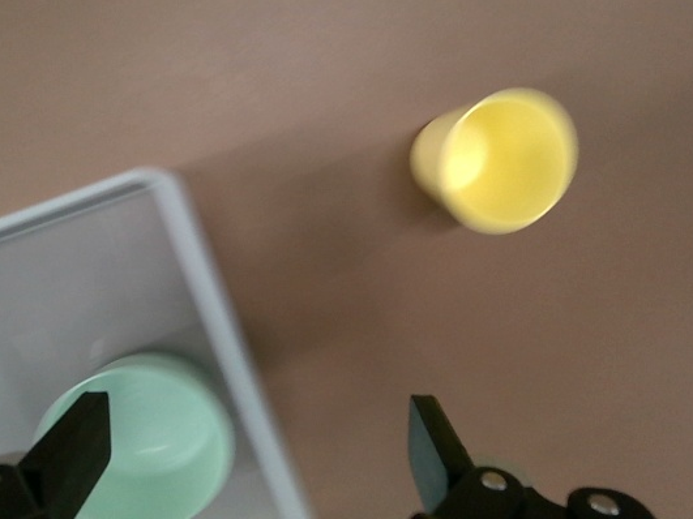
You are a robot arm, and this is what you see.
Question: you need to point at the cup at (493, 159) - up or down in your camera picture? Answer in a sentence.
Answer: To aim directly at the cup at (493, 159), the end effector must shift, in its own camera frame, up.

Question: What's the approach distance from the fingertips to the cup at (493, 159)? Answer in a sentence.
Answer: The gripper's remaining advance to be level with the cup at (493, 159) is 19.3 centimeters.

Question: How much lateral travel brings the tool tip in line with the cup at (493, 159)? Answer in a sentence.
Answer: Compared with the fingertips, the cup at (493, 159) sits off to the side by 14.8 centimeters right.

